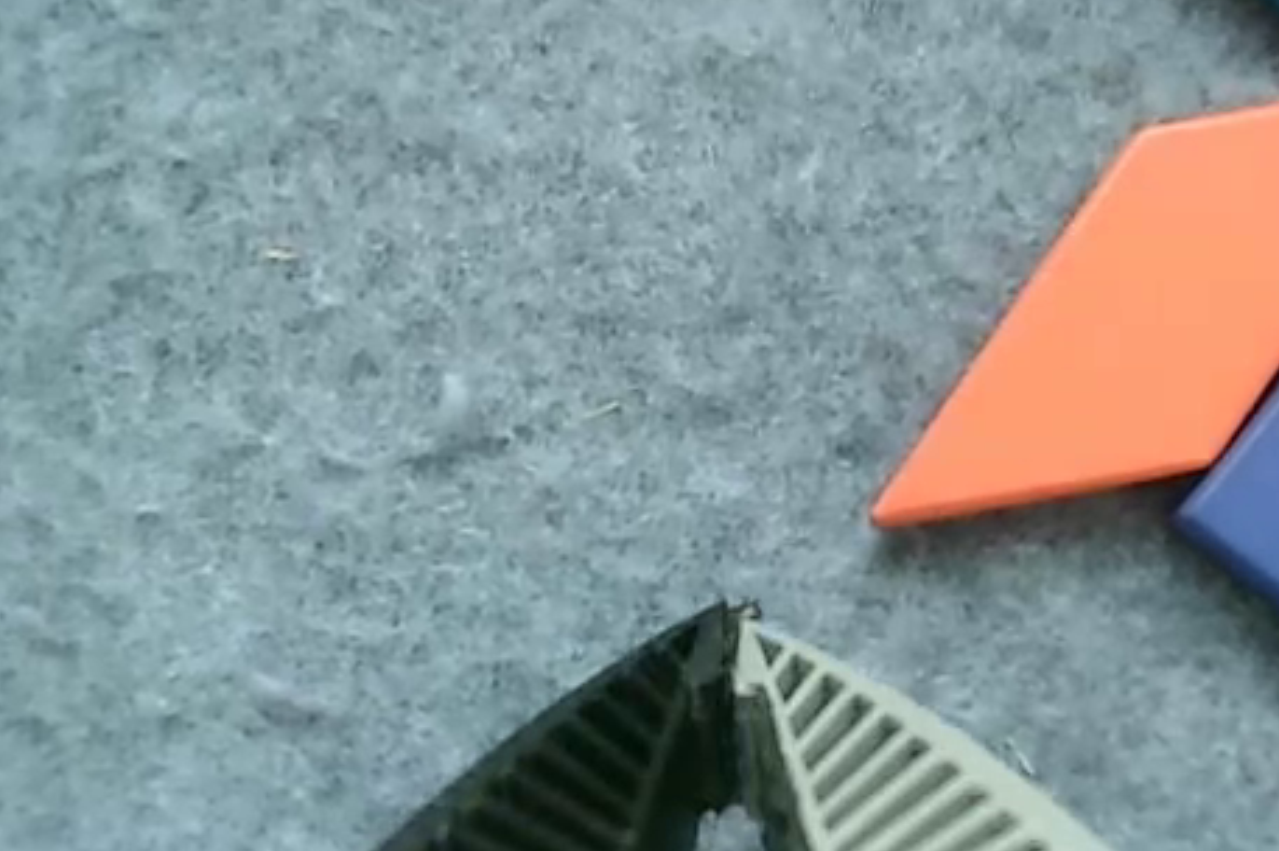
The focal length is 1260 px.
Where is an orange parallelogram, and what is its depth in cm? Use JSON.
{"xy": [1188, 295], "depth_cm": 12.5}
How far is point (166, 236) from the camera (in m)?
0.15
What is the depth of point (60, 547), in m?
0.15
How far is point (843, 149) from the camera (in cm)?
14.0
